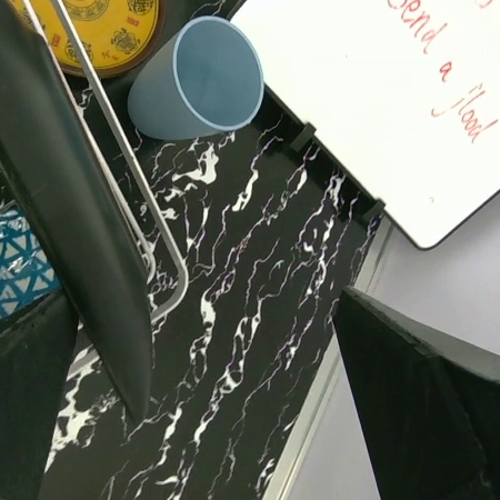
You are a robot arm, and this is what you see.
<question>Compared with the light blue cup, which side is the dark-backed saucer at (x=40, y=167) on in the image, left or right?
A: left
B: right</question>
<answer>A</answer>
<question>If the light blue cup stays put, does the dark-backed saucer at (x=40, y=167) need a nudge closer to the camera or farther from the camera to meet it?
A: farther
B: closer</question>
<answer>A</answer>
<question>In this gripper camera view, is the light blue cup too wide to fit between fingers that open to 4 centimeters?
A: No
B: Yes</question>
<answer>B</answer>
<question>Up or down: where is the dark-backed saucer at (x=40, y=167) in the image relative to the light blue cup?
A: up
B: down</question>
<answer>B</answer>
